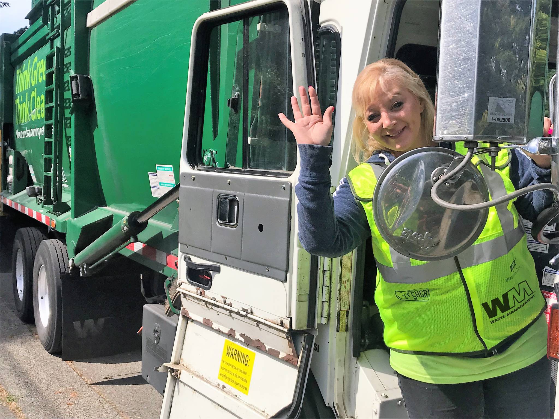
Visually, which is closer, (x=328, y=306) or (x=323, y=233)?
(x=323, y=233)

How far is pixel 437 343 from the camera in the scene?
1353 millimetres

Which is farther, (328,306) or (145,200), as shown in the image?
(145,200)

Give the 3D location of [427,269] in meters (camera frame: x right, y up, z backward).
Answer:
(0.37, -0.15, -1.34)

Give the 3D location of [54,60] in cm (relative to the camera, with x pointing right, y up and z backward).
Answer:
(-175, 116, -421)

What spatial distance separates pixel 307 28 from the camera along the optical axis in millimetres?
1713

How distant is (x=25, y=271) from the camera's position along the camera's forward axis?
4.60m

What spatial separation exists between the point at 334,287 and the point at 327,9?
0.91 meters

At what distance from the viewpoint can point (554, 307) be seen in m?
1.14

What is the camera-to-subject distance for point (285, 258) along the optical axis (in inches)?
67.9

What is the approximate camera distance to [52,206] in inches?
165

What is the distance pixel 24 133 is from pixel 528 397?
542cm

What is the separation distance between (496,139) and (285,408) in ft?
3.70

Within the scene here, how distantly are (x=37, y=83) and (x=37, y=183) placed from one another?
93 cm

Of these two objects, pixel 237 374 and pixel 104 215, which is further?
pixel 104 215

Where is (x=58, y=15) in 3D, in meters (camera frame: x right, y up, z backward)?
(-1.70, 1.49, -4.17)

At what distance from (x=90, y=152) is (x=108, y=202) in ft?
1.22

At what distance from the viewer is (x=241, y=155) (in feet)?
6.73

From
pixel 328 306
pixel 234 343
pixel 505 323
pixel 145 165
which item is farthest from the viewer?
pixel 145 165

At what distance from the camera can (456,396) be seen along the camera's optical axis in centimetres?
136

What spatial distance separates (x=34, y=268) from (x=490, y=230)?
3978mm

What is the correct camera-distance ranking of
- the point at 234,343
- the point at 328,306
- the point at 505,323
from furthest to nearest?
the point at 234,343 > the point at 328,306 > the point at 505,323

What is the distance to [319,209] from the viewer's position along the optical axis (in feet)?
4.38
